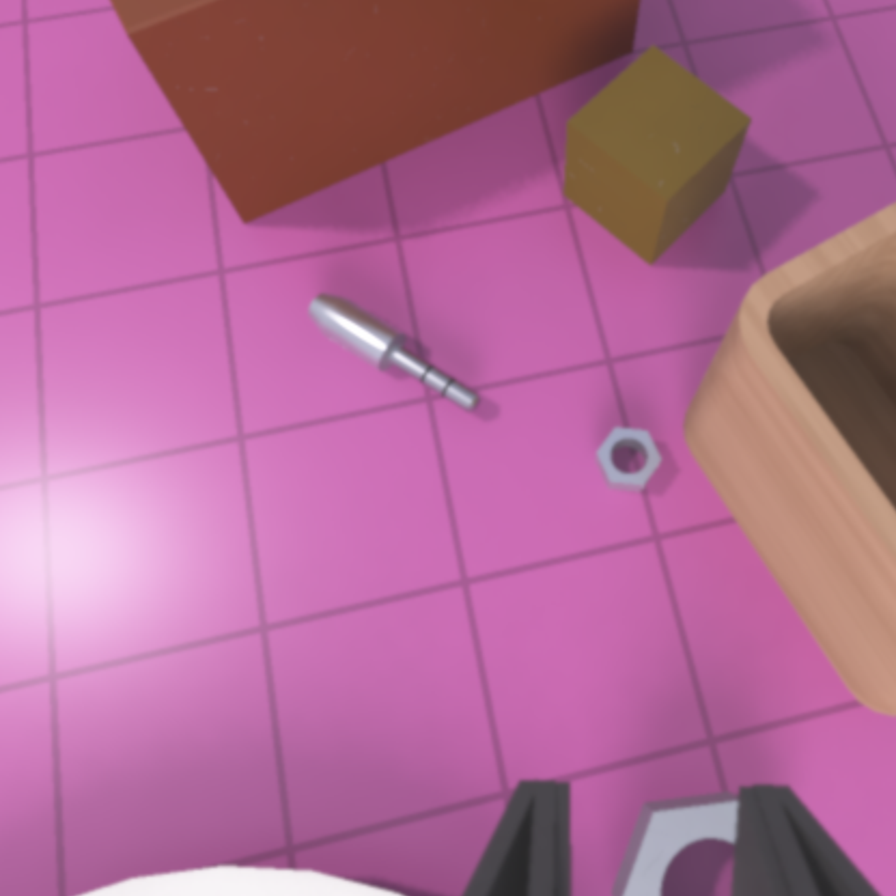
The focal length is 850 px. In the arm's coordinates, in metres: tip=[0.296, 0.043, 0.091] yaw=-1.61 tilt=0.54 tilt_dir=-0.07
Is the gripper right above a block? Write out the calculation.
Block: at (651, 154)
Where the gripper would land: (581, 753)
Gap right in the picture ≈ 0.017 m
Gap up in the picture ≈ 0.159 m
Picture right, in the arm's axes = (cos(yaw), sin(yaw)) = (cos(-1.61), sin(-1.61)) = (-0.039, -0.999)
Picture up, in the arm's axes = (-sin(yaw), cos(yaw)) = (0.999, -0.039)
Move = gap right × picture right + gap up × picture up = 0.017 × (-0.039, -0.999) + 0.159 × (0.999, -0.039) = (0.158, -0.023) m
Goal = tip + move = (0.296, 0.043) + (0.158, -0.023) = (0.454, 0.020) m
Distance to move = √(0.158² + (-0.023)²) = 0.160 m
Lined up (within 0.02 m)? 0.160 ≥ 0.02, so no
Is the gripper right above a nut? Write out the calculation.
Nut: at (660, 843)
Where the gripper would land: (581, 753)
Gap right in the picture ≈ 0.018 m
Gap up in the picture ≈ -0.017 m
Picture right, in the arm's axes = (cos(yaw), sin(yaw)) = (cos(-1.61), sin(-1.61)) = (-0.039, -0.999)
Picture up, in the arm's axes = (-sin(yaw), cos(yaw)) = (0.999, -0.039)
Move = gap right × picture right + gap up × picture up = 0.018 × (-0.039, -0.999) + (-0.017) × (0.999, -0.039) = (-0.018, -0.017) m
Goal = tip + move = (0.296, 0.043) + (-0.018, -0.017) = (0.278, 0.026) m
Distance to move = √((-0.018)² + (-0.017)²) = 0.025 m
Lined up (within 0.02 m)? 0.025 ≥ 0.02, so no
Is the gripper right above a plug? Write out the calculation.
Plug: at (384, 345)
Where the gripper would land: (581, 753)
Gap right in the picture ≈ -0.058 m
Gap up in the picture ≈ 0.109 m
Picture right, in the arm's axes = (cos(yaw), sin(yaw)) = (cos(-1.61), sin(-1.61)) = (-0.039, -0.999)
Picture up, in the arm's axes = (-sin(yaw), cos(yaw)) = (0.999, -0.039)
Move = gap right × picture right + gap up × picture up = -0.058 × (-0.039, -0.999) + 0.109 × (0.999, -0.039) = (0.111, 0.054) m
Goal = tip + move = (0.296, 0.043) + (0.111, 0.054) = (0.407, 0.097) m
Distance to move = √(0.111² + 0.054²) = 0.123 m
Lined up (within 0.02 m)? 0.123 ≥ 0.02, so no
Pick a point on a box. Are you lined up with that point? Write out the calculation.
Box: at (358, 14)
Where the gripper would land: (581, 753)
Gap right in the picture ≈ -0.062 m
Gap up in the picture ≈ 0.181 m
Picture right, in the arm's axes = (cos(yaw), sin(yaw)) = (cos(-1.61), sin(-1.61)) = (-0.039, -0.999)
Picture up, in the arm's axes = (-sin(yaw), cos(yaw)) = (0.999, -0.039)
Move = gap right × picture right + gap up × picture up = -0.062 × (-0.039, -0.999) + 0.181 × (0.999, -0.039) = (0.183, 0.055) m
Goal = tip + move = (0.296, 0.043) + (0.183, 0.055) = (0.479, 0.098) m
Distance to move = √(0.183² + 0.055²) = 0.191 m
Lined up (within 0.02 m)? 0.191 ≥ 0.02, so no
